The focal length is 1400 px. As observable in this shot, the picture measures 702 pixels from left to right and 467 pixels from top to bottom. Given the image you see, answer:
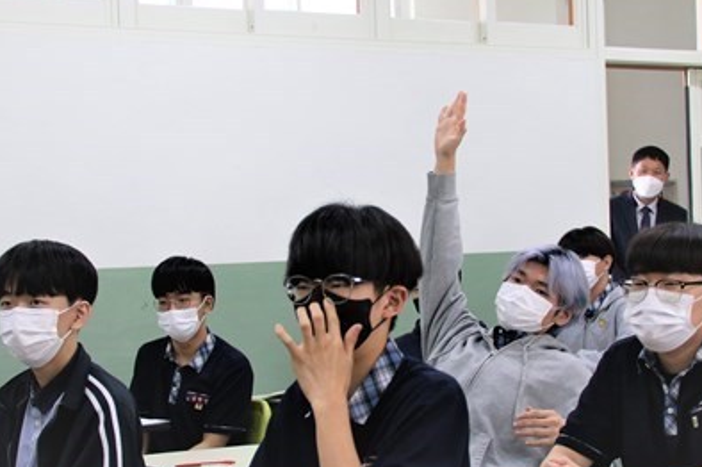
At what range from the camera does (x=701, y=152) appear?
7947 mm

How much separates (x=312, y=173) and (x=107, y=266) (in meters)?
1.11

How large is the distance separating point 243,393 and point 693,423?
2255mm

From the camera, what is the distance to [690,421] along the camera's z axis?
2.82 meters

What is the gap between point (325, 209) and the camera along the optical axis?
7.59 feet

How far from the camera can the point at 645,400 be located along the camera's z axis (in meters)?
2.90

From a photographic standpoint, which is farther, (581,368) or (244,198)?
(244,198)

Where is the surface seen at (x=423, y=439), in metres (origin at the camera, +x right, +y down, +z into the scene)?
(0.11, 0.33, 2.21)

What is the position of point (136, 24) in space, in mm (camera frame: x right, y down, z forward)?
(-935, -911, 6106)

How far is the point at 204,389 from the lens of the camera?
190 inches

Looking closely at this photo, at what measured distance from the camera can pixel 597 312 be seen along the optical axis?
476 cm

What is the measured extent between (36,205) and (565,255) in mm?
2875

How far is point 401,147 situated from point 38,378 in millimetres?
3925

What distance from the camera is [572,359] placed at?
3501 mm

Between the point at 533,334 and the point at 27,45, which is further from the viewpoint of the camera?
the point at 27,45

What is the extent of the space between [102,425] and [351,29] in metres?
4.06

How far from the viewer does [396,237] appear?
7.57 ft

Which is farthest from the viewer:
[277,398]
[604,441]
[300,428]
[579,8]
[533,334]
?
[579,8]

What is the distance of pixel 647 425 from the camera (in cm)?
288

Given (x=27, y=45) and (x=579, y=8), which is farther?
(x=579, y=8)

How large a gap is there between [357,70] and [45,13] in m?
1.53

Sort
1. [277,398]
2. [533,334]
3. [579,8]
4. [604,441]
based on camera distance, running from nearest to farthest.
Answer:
1. [604,441]
2. [533,334]
3. [277,398]
4. [579,8]

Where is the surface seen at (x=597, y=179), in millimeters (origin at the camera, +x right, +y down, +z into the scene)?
(1300, -286, 7345)
